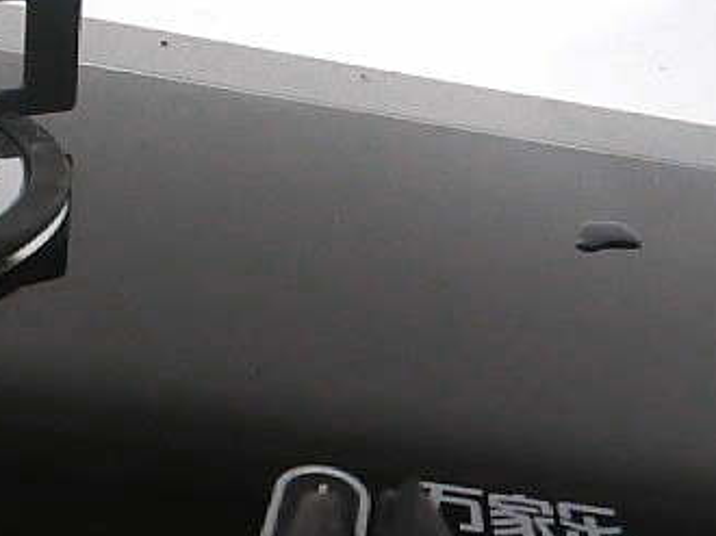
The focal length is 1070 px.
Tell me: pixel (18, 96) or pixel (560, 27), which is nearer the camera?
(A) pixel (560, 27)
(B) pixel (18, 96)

(B)

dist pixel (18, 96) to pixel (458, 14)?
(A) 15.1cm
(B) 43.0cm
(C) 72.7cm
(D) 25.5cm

(D)

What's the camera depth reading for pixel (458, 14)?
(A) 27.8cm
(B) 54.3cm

(B)

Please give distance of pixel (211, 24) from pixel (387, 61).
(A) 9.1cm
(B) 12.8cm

(A)

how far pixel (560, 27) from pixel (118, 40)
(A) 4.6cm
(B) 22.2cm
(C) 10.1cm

(B)

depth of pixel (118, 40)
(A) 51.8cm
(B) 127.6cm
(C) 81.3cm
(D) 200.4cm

(A)

